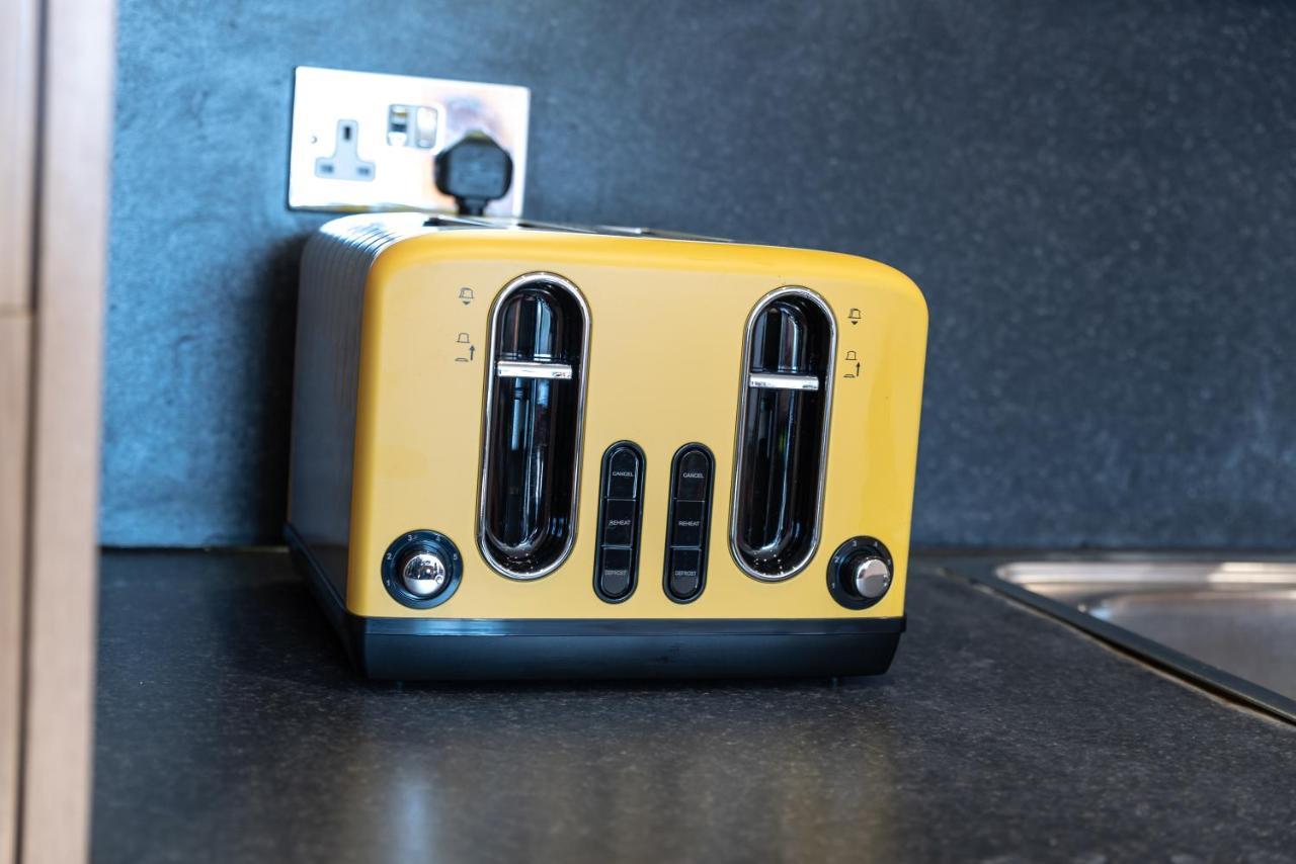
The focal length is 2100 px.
approx. length of the electrical outlet:
143 mm
which bigger the toaster lever at (533, 369) vs the black plastic base:
the black plastic base
the chrome slot trim at (578, 419) actual length:
146 mm
